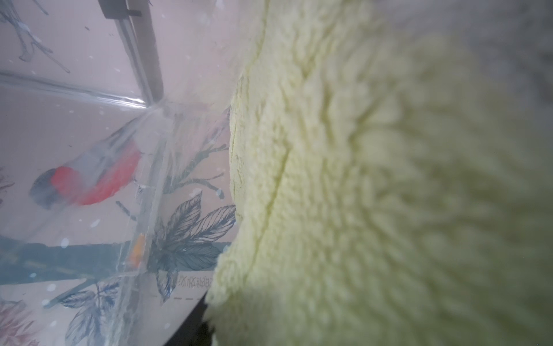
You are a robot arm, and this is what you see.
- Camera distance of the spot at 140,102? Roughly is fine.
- Around 72 cm.
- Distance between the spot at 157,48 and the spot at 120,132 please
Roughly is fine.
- Around 32 cm.
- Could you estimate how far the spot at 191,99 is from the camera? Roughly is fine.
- Around 75 cm.
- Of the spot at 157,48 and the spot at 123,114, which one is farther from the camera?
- The spot at 123,114.
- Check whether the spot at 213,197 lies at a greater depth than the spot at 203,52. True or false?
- True.
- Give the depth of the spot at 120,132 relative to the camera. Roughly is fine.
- Around 69 cm.
